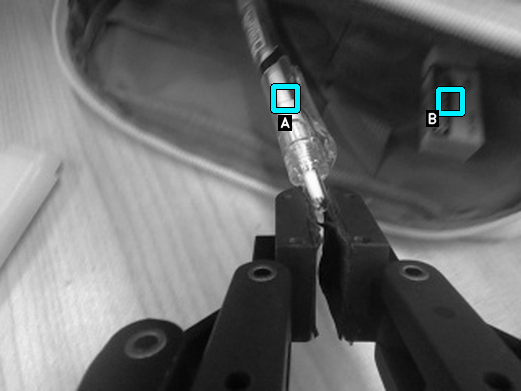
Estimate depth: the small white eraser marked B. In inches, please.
4.9 in
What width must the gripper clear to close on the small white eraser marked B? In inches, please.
0.8 in
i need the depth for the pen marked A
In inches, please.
4.2 in
